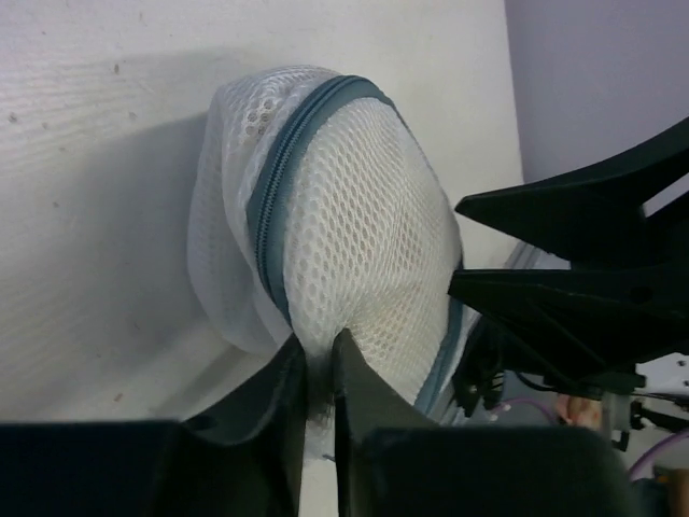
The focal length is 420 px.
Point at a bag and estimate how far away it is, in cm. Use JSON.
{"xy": [324, 231], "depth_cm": 12.3}
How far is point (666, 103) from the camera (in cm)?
54.5
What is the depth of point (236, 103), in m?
0.13
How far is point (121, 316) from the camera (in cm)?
17.2
